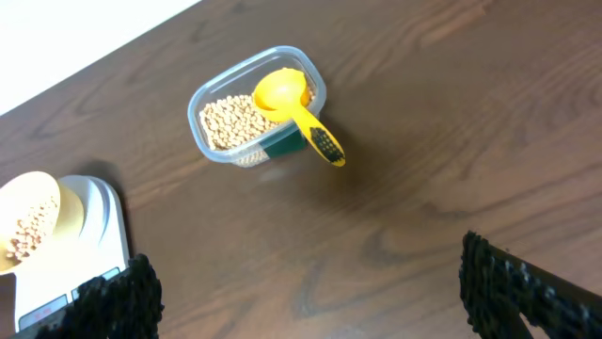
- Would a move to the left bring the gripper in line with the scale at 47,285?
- Yep.
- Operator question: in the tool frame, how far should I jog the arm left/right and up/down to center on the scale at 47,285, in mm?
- Go 309 mm left and 215 mm down.
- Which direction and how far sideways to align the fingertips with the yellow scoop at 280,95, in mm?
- Should be 23 mm left.
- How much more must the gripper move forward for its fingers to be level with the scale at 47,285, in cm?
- The scale at 47,285: 20.3 cm.
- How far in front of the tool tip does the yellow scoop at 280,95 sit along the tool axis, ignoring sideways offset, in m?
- About 0.297 m.
